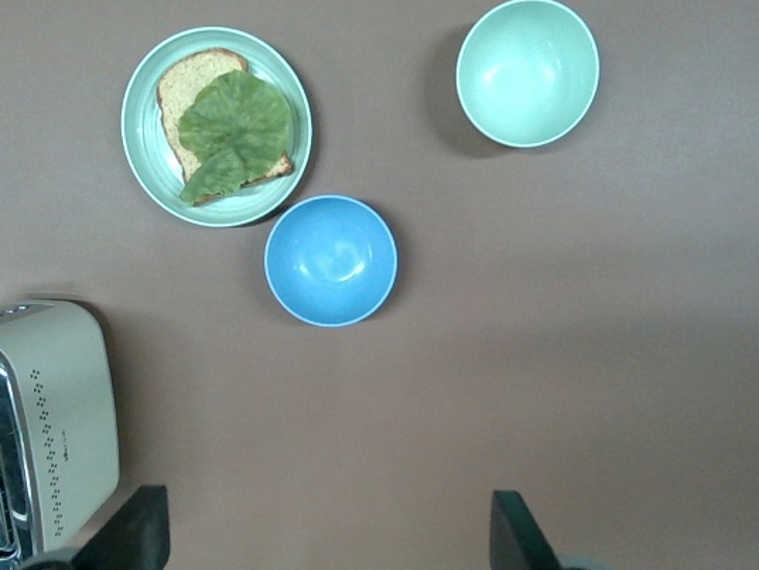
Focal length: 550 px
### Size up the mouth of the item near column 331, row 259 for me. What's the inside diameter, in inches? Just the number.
5

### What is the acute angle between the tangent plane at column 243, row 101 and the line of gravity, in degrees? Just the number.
85

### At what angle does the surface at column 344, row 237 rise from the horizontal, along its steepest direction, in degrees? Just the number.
15

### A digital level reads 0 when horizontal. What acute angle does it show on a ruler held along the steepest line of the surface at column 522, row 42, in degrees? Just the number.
23

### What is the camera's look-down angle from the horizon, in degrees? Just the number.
82

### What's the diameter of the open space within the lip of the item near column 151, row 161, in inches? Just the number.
7

